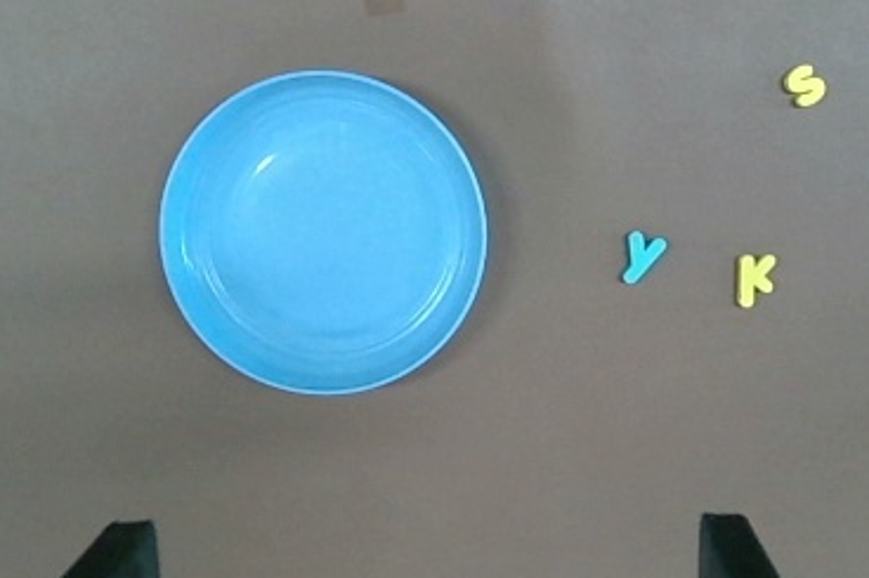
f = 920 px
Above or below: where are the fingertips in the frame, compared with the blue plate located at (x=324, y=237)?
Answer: below
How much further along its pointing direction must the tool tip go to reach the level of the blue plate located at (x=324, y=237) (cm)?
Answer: 40.8 cm
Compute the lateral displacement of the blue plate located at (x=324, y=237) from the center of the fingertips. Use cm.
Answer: left: 9.4 cm
